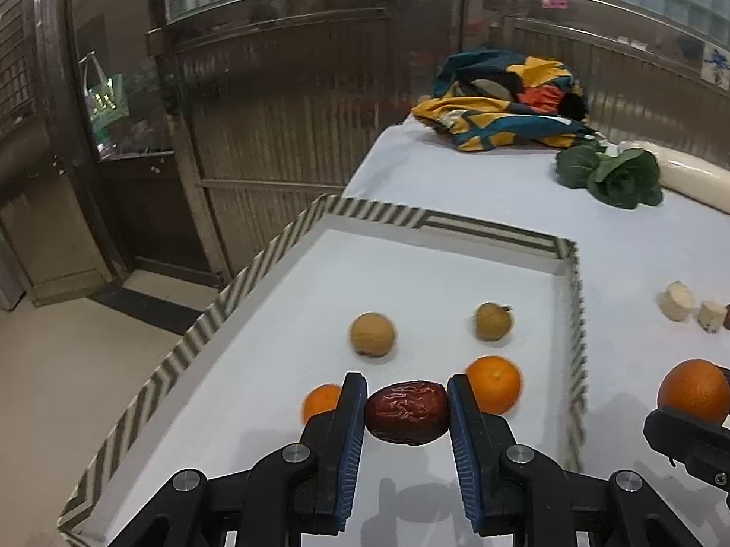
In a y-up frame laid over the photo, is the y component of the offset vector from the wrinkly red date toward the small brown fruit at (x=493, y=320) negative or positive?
positive
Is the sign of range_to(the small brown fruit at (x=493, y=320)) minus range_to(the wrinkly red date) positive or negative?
positive
